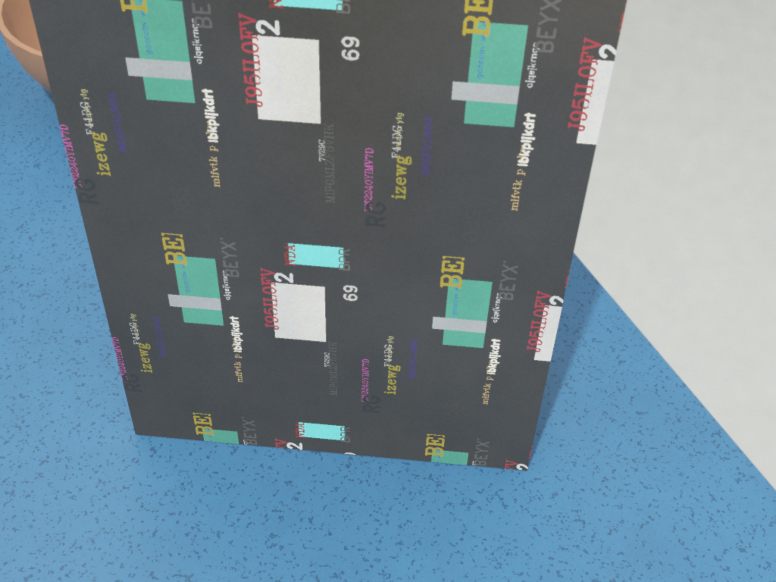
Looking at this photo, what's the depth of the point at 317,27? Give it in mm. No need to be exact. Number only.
234
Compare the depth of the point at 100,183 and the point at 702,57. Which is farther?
point at 702,57
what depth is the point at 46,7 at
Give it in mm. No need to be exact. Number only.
237
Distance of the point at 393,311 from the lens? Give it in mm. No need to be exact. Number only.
298
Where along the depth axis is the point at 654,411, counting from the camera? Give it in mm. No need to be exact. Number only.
370
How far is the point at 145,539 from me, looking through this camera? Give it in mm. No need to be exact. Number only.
323
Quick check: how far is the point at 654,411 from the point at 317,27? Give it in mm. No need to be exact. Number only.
211
